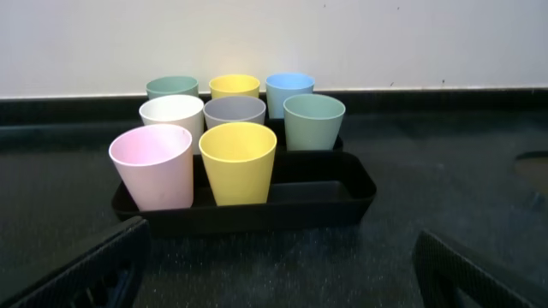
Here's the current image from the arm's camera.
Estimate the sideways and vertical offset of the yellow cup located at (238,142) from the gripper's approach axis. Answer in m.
left by 0.044 m / down by 0.046 m
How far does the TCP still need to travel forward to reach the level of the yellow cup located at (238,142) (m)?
0.197 m
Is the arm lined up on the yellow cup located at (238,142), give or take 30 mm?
no
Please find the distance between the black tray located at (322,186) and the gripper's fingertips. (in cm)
25.9 cm
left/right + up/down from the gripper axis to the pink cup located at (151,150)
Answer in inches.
left by 5.3 in / down by 2.0 in
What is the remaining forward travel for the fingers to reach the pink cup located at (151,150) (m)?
0.183 m
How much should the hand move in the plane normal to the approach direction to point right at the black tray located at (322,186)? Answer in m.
right by 0.053 m / down by 0.117 m
